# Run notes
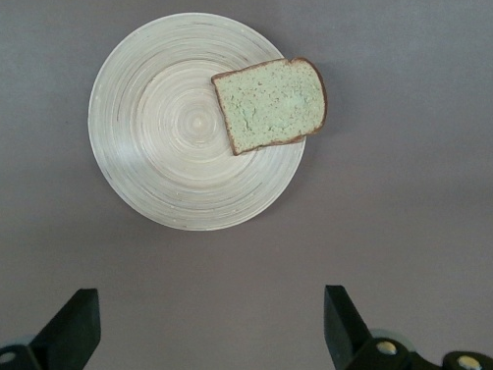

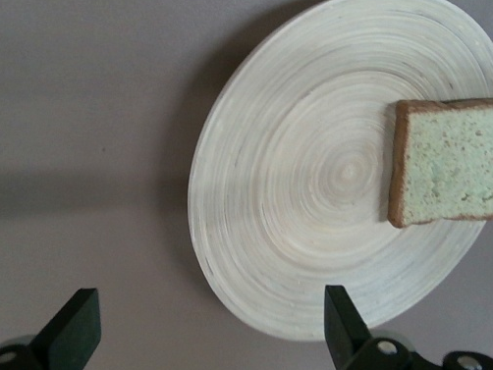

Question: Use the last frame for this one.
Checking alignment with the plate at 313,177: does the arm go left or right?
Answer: right

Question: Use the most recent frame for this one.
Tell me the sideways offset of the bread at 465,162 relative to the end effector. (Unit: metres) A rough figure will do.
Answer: right by 0.21

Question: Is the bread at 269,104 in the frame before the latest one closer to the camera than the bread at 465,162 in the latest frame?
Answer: No.

